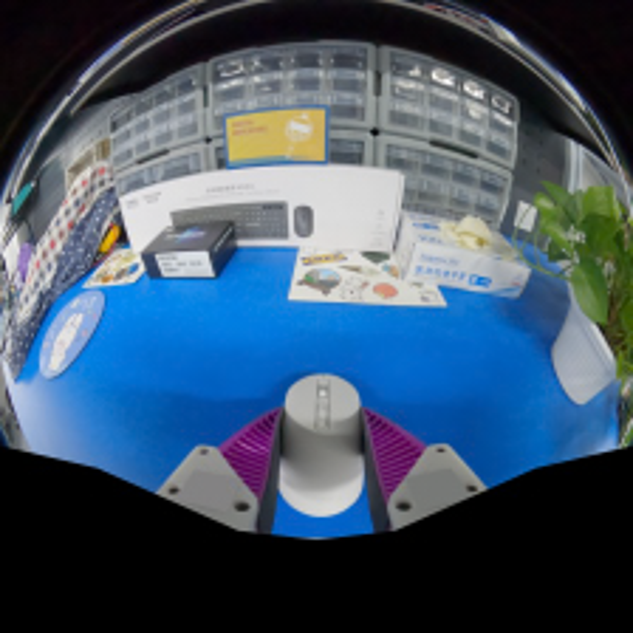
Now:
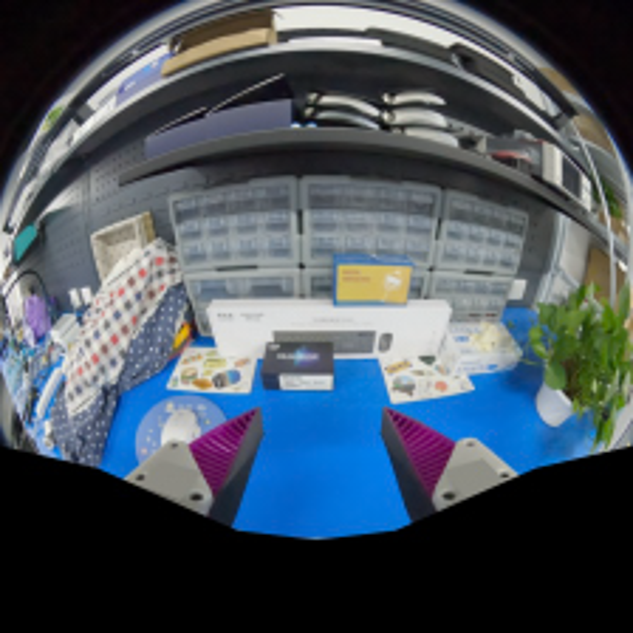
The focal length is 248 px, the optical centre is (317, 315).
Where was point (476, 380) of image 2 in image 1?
[450, 294]
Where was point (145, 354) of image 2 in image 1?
[72, 256]
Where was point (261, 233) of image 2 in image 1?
[173, 117]
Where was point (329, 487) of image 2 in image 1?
[143, 402]
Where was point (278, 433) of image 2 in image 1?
[133, 324]
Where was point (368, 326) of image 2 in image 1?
[275, 195]
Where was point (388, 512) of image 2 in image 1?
hidden
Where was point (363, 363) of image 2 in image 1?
[275, 252]
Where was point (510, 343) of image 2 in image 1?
[510, 253]
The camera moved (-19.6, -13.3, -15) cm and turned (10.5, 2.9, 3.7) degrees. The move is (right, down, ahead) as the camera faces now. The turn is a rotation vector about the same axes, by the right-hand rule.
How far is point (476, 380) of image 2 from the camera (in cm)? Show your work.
Match in image 1: (450, 294)
Lens distortion: too large to triangulate
Depth ≈ 47.7 cm
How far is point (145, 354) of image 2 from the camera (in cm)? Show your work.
Match in image 1: (72, 256)
Lens distortion: too large to triangulate
Depth ≈ 46.7 cm
